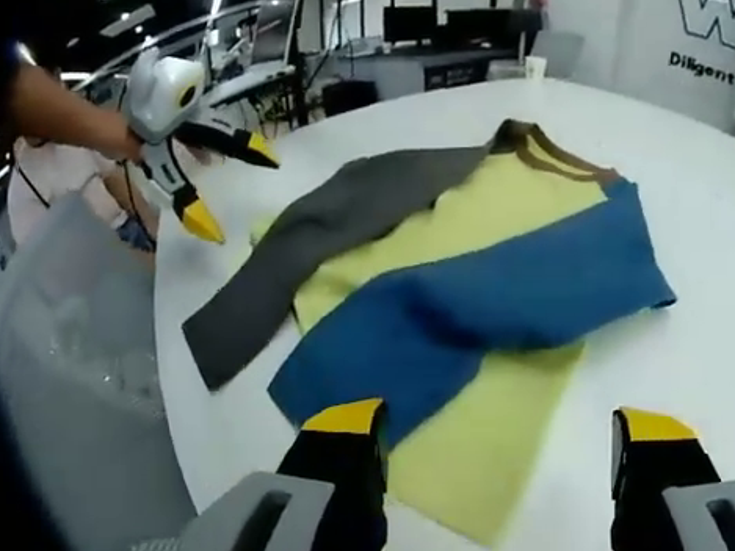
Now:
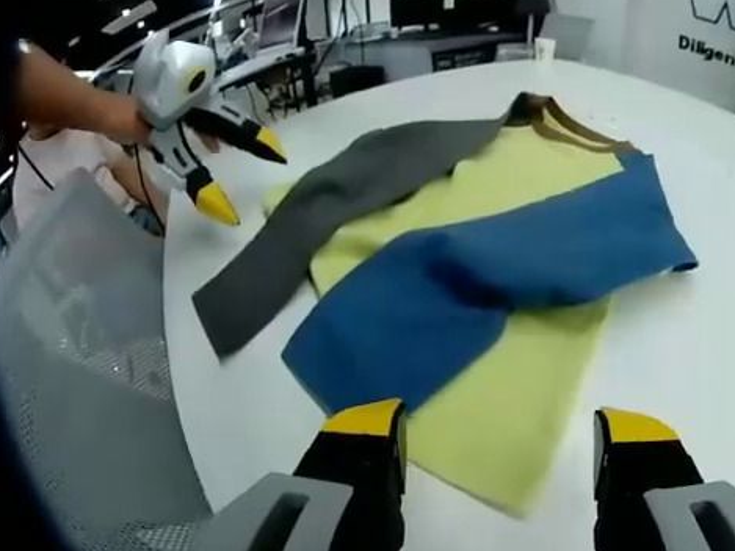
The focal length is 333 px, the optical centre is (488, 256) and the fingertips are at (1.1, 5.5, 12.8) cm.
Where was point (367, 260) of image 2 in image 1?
[347, 299]
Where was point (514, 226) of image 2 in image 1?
[494, 263]
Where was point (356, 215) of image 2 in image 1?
[338, 249]
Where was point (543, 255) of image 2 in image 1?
[518, 297]
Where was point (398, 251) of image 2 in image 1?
[378, 290]
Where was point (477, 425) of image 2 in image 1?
[452, 462]
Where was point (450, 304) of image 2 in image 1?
[428, 344]
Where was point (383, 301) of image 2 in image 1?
[364, 338]
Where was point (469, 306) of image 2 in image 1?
[446, 346]
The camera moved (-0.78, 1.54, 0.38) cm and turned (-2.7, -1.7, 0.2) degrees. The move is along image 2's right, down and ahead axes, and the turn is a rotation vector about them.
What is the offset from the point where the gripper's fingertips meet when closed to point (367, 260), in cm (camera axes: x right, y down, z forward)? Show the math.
In image 1: (347, 299)
Lens distortion: too large to triangulate
Estimated depth ≈ 20.1 cm
Right of the camera ≈ -7.7 cm
Down from the camera ≈ 0.3 cm
From the fingertips = (right, down, depth) - fingertips = (-7.7, 0.3, 20.1) - (1.1, 5.5, 12.8) = (-8.8, -5.2, 7.3) cm
Between the fingers? no
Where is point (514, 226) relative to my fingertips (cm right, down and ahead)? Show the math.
In image 1: (494, 263)
Lens distortion: small
Without the rotation = (494, 263) rotated by (2.7, 1.7, -0.2) degrees = (504, 247)
Disparity in y = 247 - 226 = 21 px
Pixels from centre = 247 - 256 = -9 px
Depth = (focal length * move down - pixels from centre * move ahead) / disparity = (333 * 1.54 - (-9) * 0.38) / 21 = (512.82 - (-3.42)) / 21 = 516.24 / 21 = 24.6 cm
Right of the camera = (x - centre x) * depth / focal length = (514 - 488) * 24.6 / 333 = 1.9 cm
Down from the camera = (y - centre y) * depth / focal length = (226 - 256) * 24.6 / 333 = -2.2 cm
From the fingertips = (right, down, depth) - fingertips = (1.9, -2.2, 24.6) - (1.1, 5.5, 12.8) = (0.8, -7.7, 11.8) cm
Between the fingers? no
